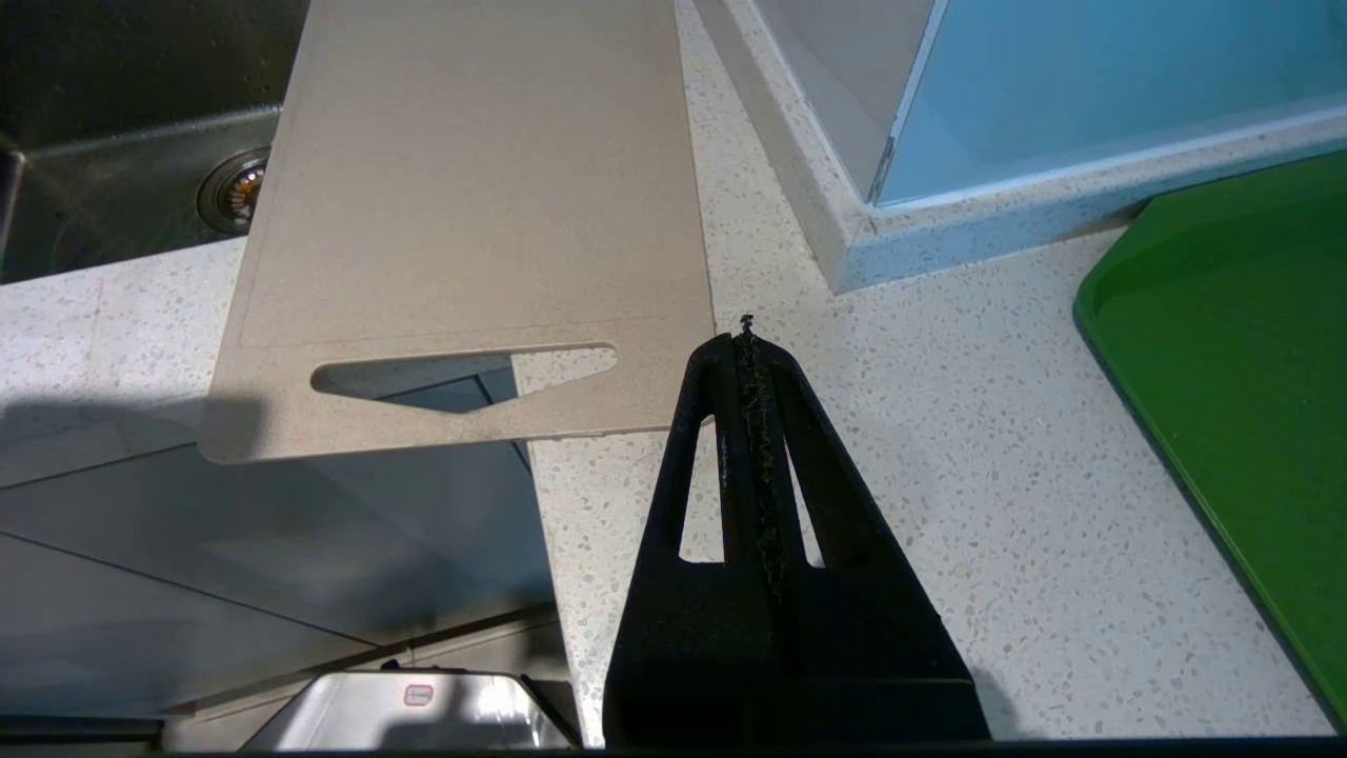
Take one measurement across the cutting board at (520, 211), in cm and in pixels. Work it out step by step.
Actual size ≈ 24.4 cm
Endpoints: (252, 233), (697, 198)
Size in pixels = √((697 − 252)² + (233 − 198)²) = 446 px
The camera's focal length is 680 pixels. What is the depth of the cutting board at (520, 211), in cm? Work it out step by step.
Distance = focal length × actual size ÷ size in pixels = 680 × 24.4 ÷ 446 = 37.2 cm
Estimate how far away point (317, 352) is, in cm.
33.8
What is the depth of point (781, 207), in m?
0.370
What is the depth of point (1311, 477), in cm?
30.5
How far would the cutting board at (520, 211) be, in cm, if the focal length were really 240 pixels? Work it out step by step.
Distance = focal length × actual size ÷ size in pixels = 240 × 24.4 ÷ 446 = 13.1 cm
